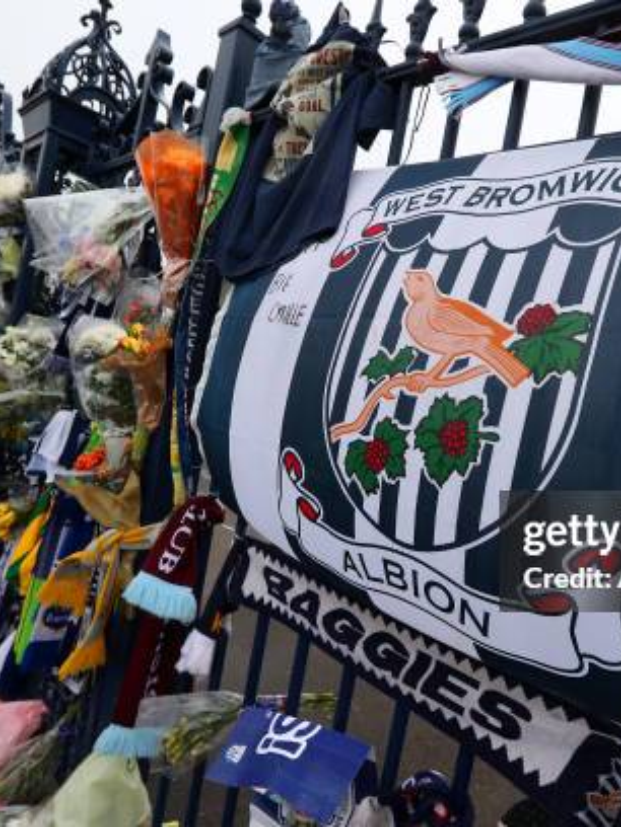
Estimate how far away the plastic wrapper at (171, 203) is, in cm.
201.4
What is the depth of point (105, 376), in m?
2.156
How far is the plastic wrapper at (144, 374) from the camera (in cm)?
202.3
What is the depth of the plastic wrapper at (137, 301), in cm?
234.0
